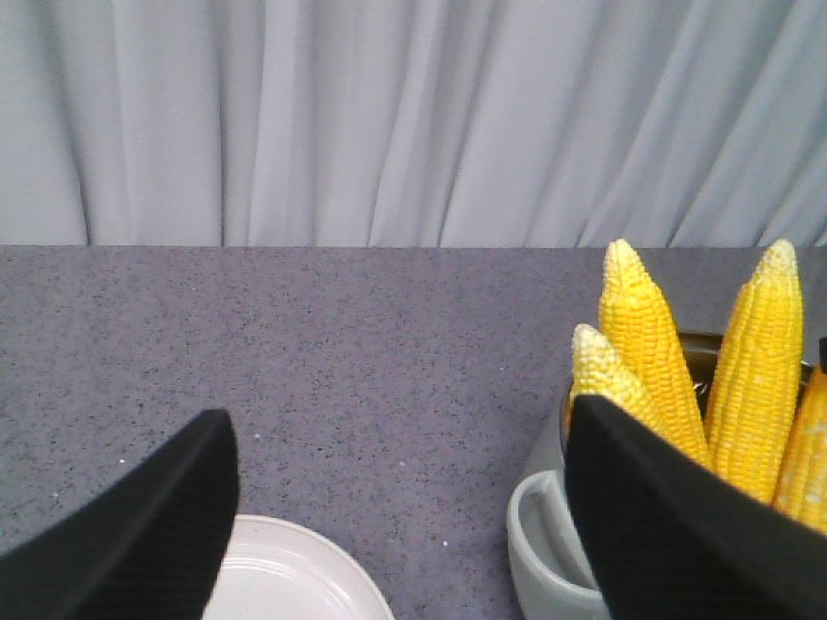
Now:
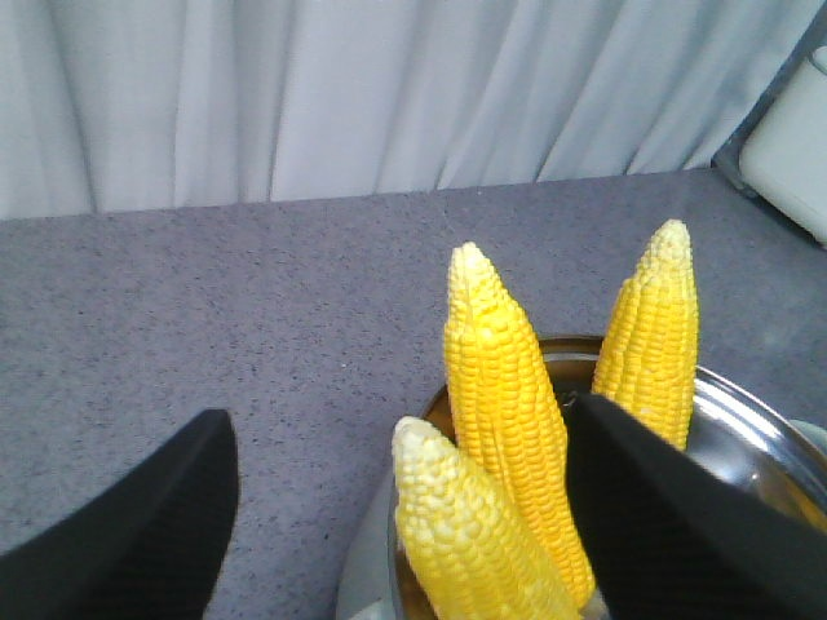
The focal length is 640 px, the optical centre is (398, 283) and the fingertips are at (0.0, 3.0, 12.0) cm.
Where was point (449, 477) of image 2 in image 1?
[610, 361]
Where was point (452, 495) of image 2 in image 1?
[612, 372]
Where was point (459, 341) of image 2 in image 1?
[612, 306]
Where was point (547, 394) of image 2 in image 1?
[678, 350]
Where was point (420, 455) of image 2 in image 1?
[592, 343]
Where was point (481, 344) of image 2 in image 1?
[628, 307]
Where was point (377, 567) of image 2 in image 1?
[551, 448]
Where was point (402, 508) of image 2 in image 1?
[577, 384]
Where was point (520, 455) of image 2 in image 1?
[656, 391]
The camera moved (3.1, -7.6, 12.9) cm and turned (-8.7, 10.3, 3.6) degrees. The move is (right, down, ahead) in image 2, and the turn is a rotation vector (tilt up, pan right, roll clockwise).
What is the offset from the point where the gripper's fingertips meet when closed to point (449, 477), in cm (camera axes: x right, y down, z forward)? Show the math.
In image 1: (610, 361)
Lens distortion: small
Corrected for the turn = (610, 361) rotated by (8.7, -10.3, -3.6) degrees = (489, 253)
Parallax in y = 253 - 477 = -224 px
Pixels from centre = 253 - 283 = -30 px
Depth = (focal length * move down - pixels from centre * move ahead) / parallax = (640 * (-7.6) - (-30) * 12.9) / (-224) = (-4864 - (-387)) / (-224) = -4477 / (-224) = 20.0 cm
Right of the camera = (x - centre x) * depth / focal length = (449 - 398) * 20.0 / 640 = 1.6 cm
Down from the camera = (y - centre y) * depth / focal length = (477 - 283) * 20.0 / 640 = 6.1 cm
From the fingertips = (right, down, depth) - fingertips = (1.6, 6.1, 20.0) - (0.0, 3.0, 12.0) = (1.6, 3.1, 8.0) cm
Between the fingers? no
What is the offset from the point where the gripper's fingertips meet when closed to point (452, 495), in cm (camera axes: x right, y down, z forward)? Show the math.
In image 1: (612, 372)
Lens distortion: small
Corrected for the turn = (612, 372) rotated by (8.7, -10.3, -3.6) degrees = (491, 263)
Parallax in y = 263 - 495 = -232 px
Pixels from centre = 263 - 283 = -20 px
Depth = (focal length * move down - pixels from centre * move ahead) / parallax = (640 * (-7.6) - (-20) * 12.9) / (-232) = (-4864 - (-258)) / (-232) = -4606 / (-232) = 19.9 cm
Right of the camera = (x - centre x) * depth / focal length = (452 - 398) * 19.9 / 640 = 1.7 cm
Down from the camera = (y - centre y) * depth / focal length = (495 - 283) * 19.9 / 640 = 6.6 cm
From the fingertips = (right, down, depth) - fingertips = (1.7, 6.6, 19.9) - (0.0, 3.0, 12.0) = (1.7, 3.6, 7.9) cm
Between the fingers? no
